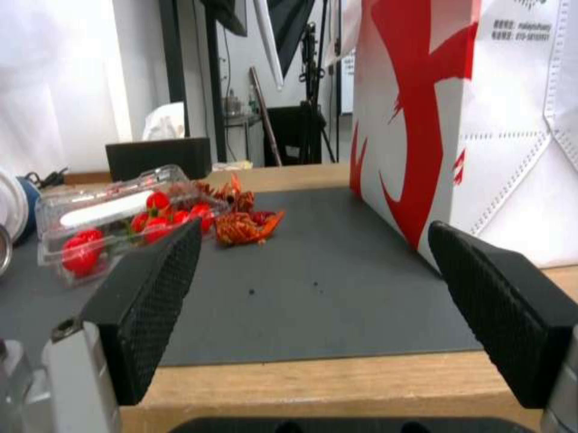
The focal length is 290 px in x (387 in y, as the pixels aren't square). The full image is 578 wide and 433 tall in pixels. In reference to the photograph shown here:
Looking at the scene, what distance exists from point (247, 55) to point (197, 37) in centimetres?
173.0

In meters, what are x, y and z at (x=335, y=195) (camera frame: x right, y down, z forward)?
(0.083, -0.029, 0.532)

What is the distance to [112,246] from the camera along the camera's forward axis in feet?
1.055

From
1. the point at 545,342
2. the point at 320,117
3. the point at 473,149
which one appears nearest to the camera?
the point at 545,342

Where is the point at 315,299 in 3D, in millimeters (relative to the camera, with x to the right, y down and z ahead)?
(22, 55, 260)

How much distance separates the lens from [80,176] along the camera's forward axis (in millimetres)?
793

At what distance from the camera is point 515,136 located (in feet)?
0.819

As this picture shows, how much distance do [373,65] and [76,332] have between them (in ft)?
1.210

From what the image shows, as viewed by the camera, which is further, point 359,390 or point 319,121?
point 319,121

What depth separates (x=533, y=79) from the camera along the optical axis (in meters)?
0.244

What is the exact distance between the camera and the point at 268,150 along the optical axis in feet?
9.467

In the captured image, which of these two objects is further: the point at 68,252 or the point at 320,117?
the point at 320,117

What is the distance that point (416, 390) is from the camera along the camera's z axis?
0.174 metres

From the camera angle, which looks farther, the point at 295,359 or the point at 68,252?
the point at 68,252

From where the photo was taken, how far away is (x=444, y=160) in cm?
25.6

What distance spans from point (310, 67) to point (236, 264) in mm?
1861

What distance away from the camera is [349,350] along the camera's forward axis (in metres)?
0.205

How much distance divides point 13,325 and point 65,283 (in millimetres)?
56

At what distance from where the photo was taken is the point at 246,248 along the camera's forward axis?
36.1 cm

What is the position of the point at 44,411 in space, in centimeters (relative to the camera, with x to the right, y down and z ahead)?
(-5.7, 3.4, 6.7)

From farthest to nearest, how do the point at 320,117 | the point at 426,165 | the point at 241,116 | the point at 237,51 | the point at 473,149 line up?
the point at 237,51
the point at 320,117
the point at 241,116
the point at 426,165
the point at 473,149

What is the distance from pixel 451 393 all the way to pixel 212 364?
0.153 metres

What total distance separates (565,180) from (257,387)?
0.303m
